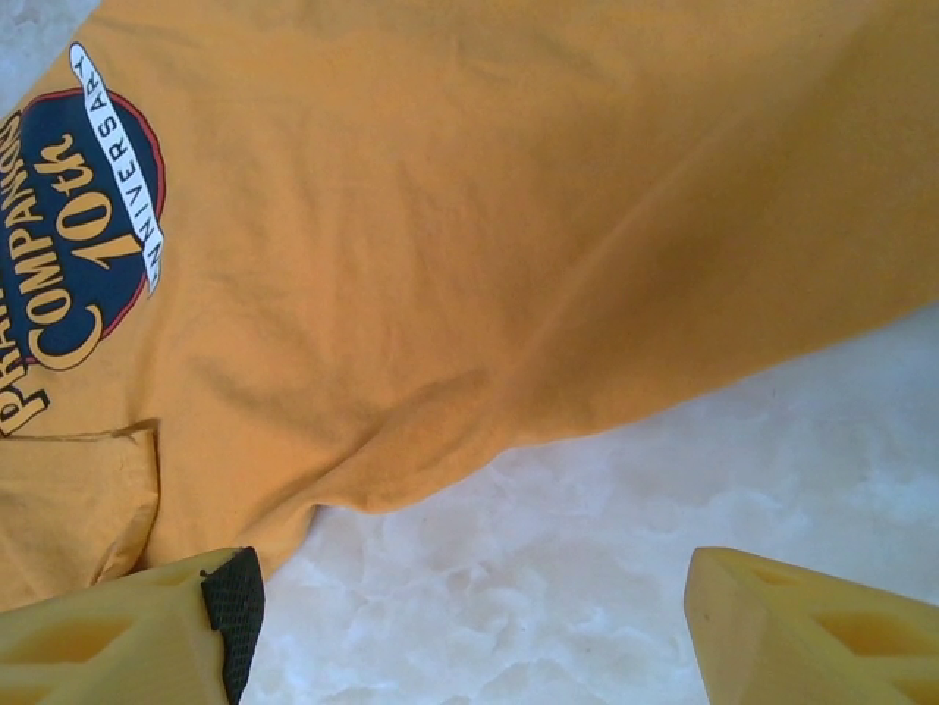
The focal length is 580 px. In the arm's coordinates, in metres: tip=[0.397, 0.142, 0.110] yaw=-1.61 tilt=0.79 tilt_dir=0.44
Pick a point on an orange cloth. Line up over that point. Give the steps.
Orange cloth: at (338, 250)
Spot straight below the gripper: (605, 535)
Offset right in the picture ≈ -0.105 m
Offset up in the picture ≈ 0.113 m
Picture right, in the arm's axes = (cos(yaw), sin(yaw)) = (cos(-1.61), sin(-1.61)) = (-0.039, -0.999)
Picture up, in the arm's axes = (-sin(yaw), cos(yaw)) = (0.999, -0.039)
Move = offset right * picture right + offset up * picture up = -0.105 * (-0.039, -0.999) + 0.113 * (0.999, -0.039) = (0.117, 0.100) m
Target = tip + move = (0.397, 0.142) + (0.117, 0.100) = (0.514, 0.242) m
Distance to move = sqrt(0.117^2 + 0.100^2) = 0.154 m
Lined up to begin with (within 0.02 m)? 0.154 >= 0.02, so no
